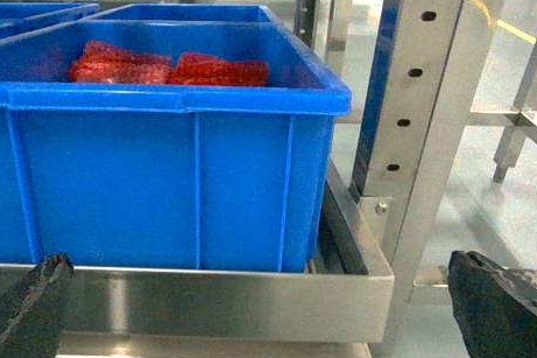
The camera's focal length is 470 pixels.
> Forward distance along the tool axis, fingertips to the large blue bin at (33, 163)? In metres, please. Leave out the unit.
0.223
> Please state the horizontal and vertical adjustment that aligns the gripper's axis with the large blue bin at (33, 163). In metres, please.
left by 0.148, down by 0.102
